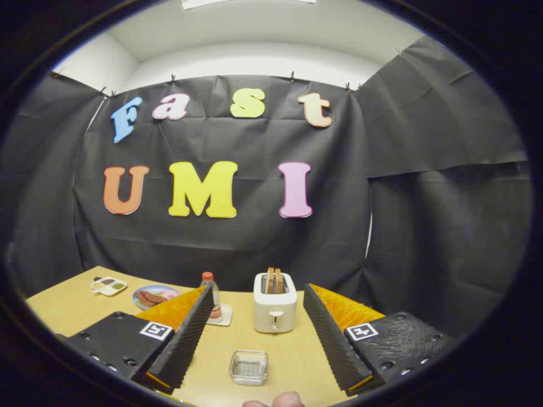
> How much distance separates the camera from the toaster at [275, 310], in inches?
15 in
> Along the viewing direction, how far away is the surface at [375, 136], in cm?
76 cm
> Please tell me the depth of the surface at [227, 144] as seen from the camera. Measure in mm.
791 mm
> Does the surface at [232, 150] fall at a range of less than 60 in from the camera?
Yes
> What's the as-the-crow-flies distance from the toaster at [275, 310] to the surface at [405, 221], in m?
0.63 m
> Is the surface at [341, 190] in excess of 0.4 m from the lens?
Yes
